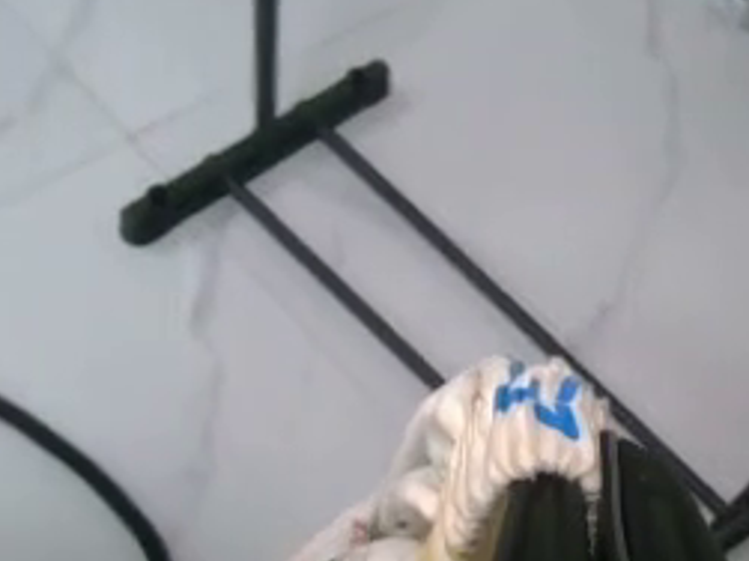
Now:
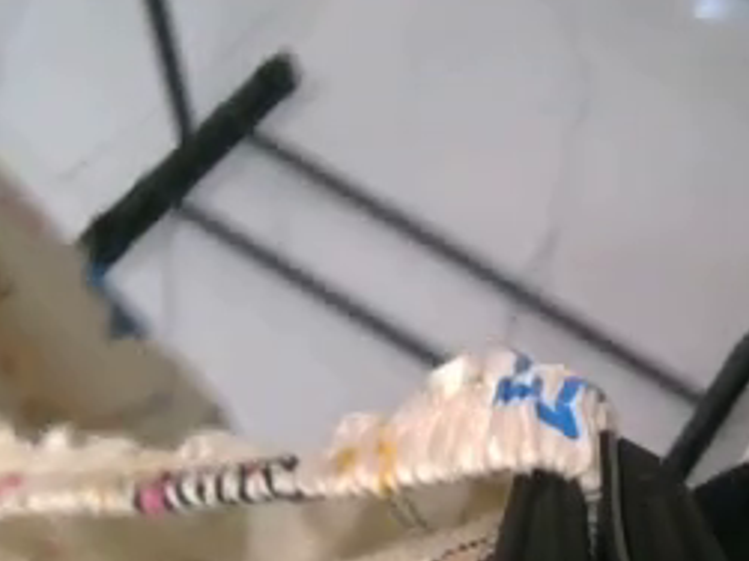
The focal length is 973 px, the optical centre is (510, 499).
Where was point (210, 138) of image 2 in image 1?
[287, 130]
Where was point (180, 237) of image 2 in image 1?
[235, 225]
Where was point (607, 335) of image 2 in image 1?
[643, 423]
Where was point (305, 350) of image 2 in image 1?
[336, 371]
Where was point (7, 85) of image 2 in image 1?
[93, 28]
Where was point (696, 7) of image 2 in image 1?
out of view
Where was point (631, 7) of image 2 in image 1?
[735, 94]
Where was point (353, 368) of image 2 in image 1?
[380, 400]
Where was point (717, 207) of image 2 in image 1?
out of view
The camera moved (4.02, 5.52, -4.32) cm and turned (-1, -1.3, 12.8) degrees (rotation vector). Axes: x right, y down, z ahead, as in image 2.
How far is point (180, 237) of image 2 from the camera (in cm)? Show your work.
Match in image 1: (235, 225)
Lens distortion: small
Without the rotation = (235, 225) rotated by (1, 1.3, -12.8) degrees = (202, 274)
Disparity in y = 274 - 237 = 37 px
Pixels from centre = 274 - 499 = -225 px
Depth = (focal length * move down - pixels from centre * move ahead) / disparity = (973 * 5.52 - (-225) * (-4.32)) / 37 = (5370.96 - 972) / 37 = 4398.96 / 37 = 118.9 cm
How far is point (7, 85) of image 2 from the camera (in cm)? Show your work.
Match in image 1: (93, 28)
Lens distortion: too large to triangulate
Depth: about 123.8 cm
